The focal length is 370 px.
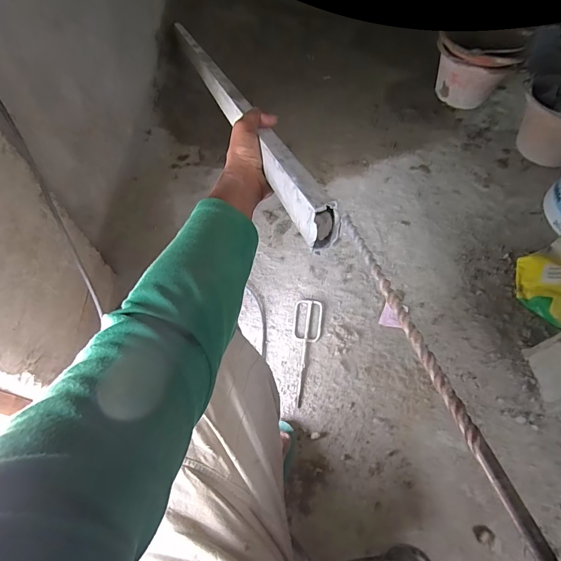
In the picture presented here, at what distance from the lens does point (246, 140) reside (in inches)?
18.39

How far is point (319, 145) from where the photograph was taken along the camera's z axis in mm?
1118

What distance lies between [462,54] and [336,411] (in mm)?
1034

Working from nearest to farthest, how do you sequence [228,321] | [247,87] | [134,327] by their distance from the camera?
1. [134,327]
2. [228,321]
3. [247,87]

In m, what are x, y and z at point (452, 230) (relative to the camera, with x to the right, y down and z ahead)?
(0.451, -0.132, 0.958)

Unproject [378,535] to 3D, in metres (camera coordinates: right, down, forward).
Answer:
(0.171, 0.446, 0.639)

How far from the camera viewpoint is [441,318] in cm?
83.4

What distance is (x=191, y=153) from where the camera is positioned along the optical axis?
45.16 inches

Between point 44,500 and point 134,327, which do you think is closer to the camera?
point 44,500

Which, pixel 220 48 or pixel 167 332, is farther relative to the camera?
pixel 220 48

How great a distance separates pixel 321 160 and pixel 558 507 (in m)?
0.95

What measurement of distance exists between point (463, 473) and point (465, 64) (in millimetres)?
1065

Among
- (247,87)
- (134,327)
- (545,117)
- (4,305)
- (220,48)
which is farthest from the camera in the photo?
(220,48)

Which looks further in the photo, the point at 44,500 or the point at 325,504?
the point at 325,504

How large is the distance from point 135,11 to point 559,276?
1378 mm

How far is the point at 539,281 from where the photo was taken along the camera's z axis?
0.85m

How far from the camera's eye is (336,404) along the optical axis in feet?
2.46

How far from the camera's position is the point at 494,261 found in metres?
0.91

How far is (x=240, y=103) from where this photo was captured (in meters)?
0.59

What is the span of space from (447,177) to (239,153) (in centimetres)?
79.6

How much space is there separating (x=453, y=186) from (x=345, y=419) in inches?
28.02

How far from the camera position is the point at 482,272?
898 millimetres

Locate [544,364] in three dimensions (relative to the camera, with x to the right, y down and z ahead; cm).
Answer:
(52.2, 16.6, 72.3)
